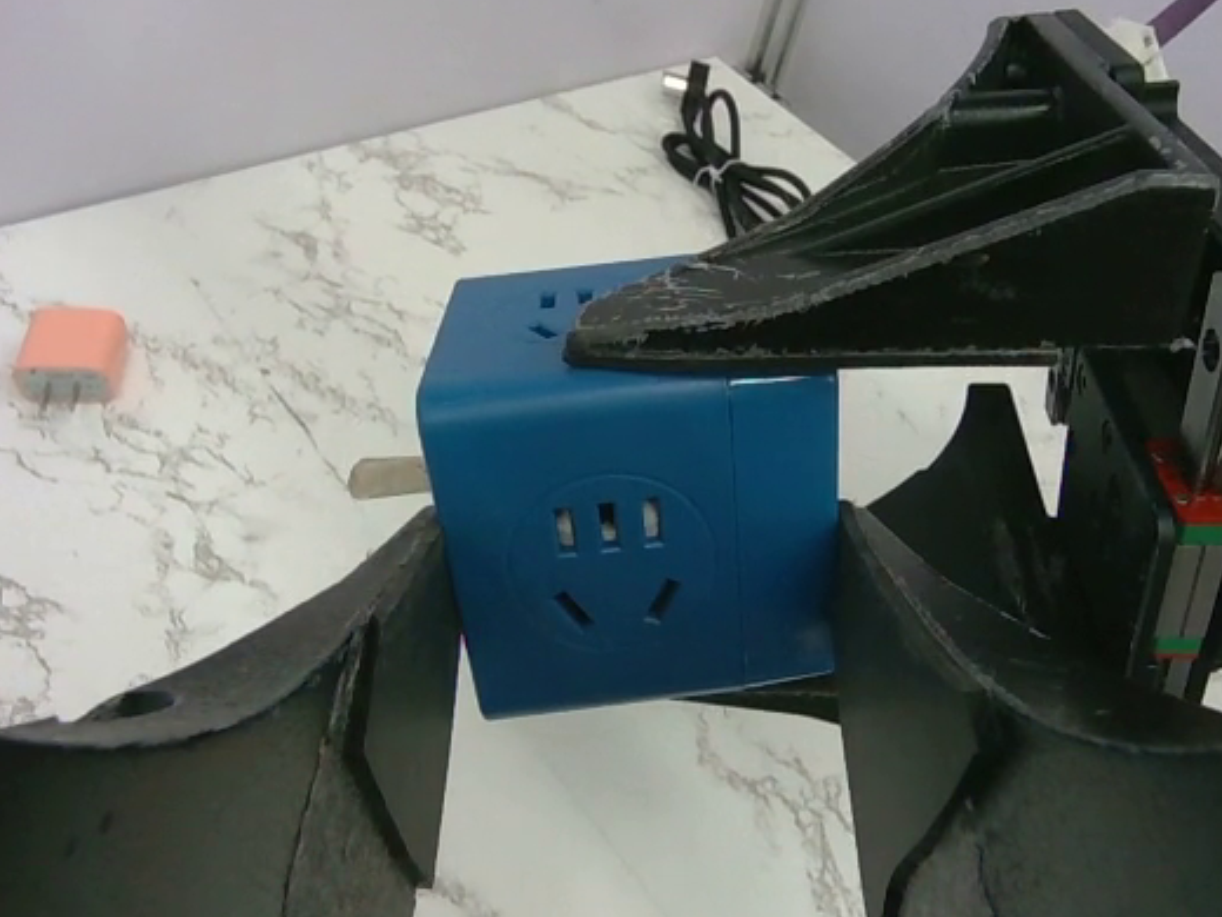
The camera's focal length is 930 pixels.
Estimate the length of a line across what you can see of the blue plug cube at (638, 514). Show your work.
True span ≈ 7.3 cm
Edges: (611, 263), (659, 696)
Span in the image = sqrt((659 - 611)^2 + (696 - 263)^2) = 436 px
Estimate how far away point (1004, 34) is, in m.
0.17
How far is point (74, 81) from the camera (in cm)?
50.8
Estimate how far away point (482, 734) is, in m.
0.40
